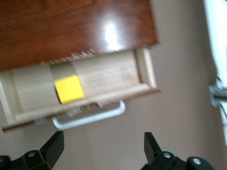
**Are the gripper fingertips closer than 320 mm to the yellow block near (69, 88)?
1: Yes
2: No**
1

**you're the gripper. is the drawer near (106, 76) less than 130 mm from your fingertips?
1: No
2: Yes**
1

